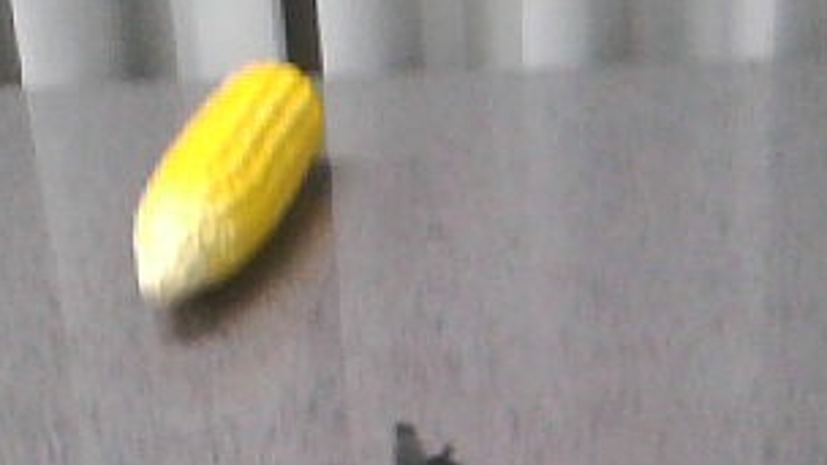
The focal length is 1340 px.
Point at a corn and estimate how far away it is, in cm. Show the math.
Location: (224, 183)
Opposite edges: (172, 148), (278, 224)
Size in pixels = √((278 − 172)² + (224 − 148)²) = 130 px
True size ≈ 4.7 cm
Depth = focal length × true size ÷ size in pixels = 1340 × 4.7 ÷ 130 = 48.4 cm
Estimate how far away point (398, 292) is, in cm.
45.4
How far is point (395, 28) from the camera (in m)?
0.755
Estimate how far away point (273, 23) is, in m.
0.748
